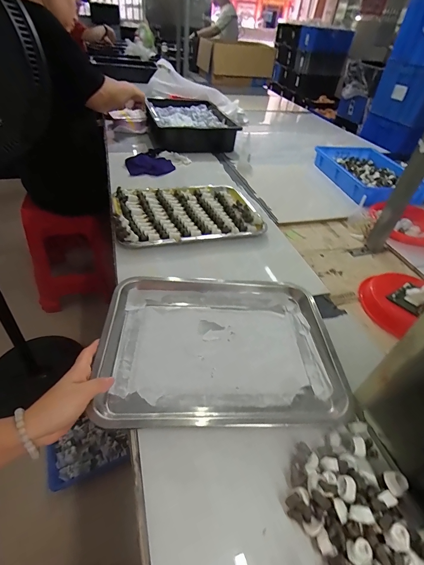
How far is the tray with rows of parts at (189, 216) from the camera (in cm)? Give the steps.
Endpoints: (112, 217), (260, 215)
Physical size ~ 36.5 cm
Size in pixels = sqrt((260 - 112)**2 + (217 - 215)**2) = 148 px
Focal length ~ 290 px
Depth = focal length * physical size / size in pixels = 290 * 36.5 / 148 = 71.5 cm
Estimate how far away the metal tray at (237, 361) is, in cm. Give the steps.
Endpoints: (92, 365), (342, 366)
Physical size ~ 39.1 cm
Size in pixels = sqrt((342 - 92)**2 + (366 - 365)**2) = 250 px
Depth = focal length * physical size / size in pixels = 290 * 39.1 / 250 = 45.4 cm
